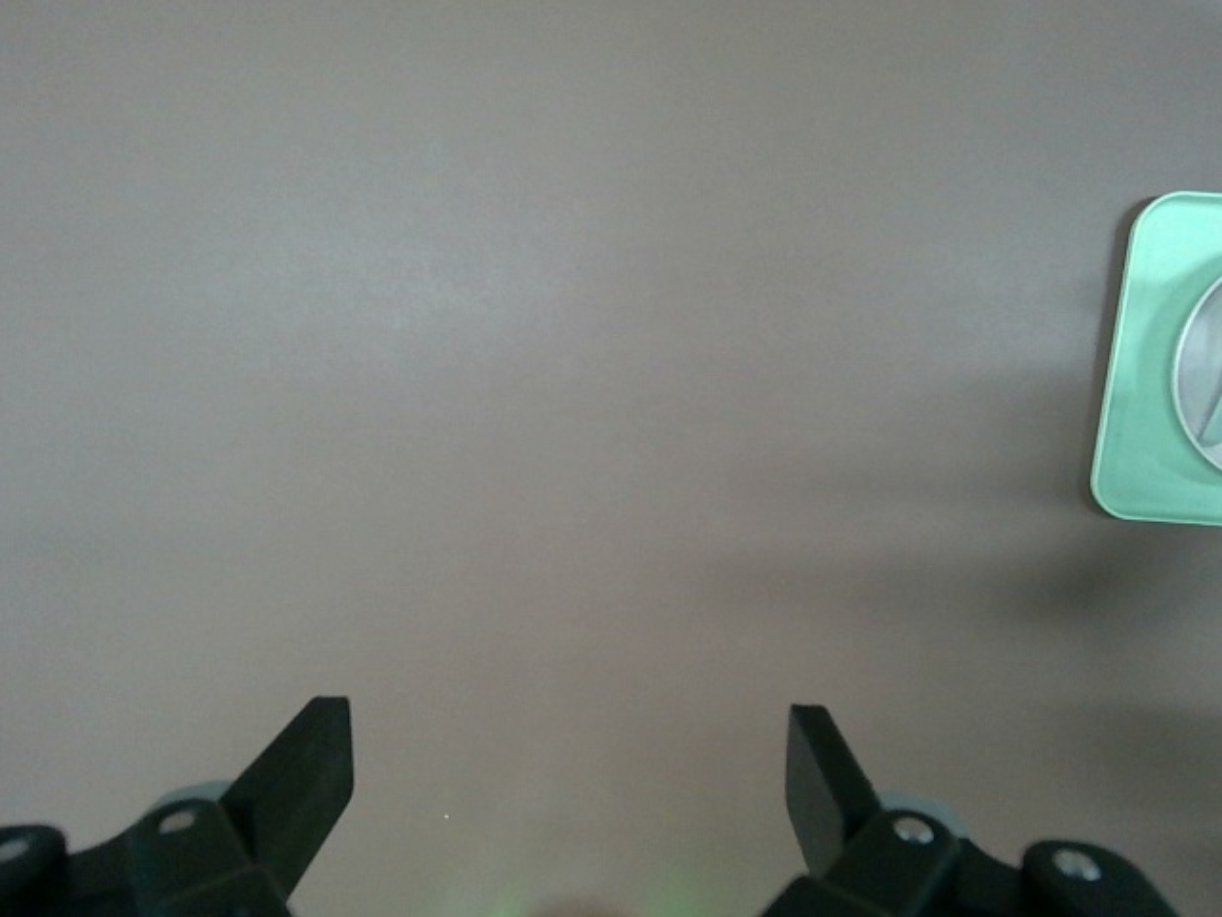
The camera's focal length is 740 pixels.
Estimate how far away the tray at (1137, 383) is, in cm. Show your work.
Physical span ≈ 26.4 cm
Opposite edges: (1155, 199), (1155, 522)
Apparent span = 522 - 199 = 323 px
Depth = focal length × physical span / apparent span = 740 × 26.4 / 323 = 60.5 cm
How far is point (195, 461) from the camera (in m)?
0.640
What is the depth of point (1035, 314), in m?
0.607
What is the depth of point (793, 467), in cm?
62.8
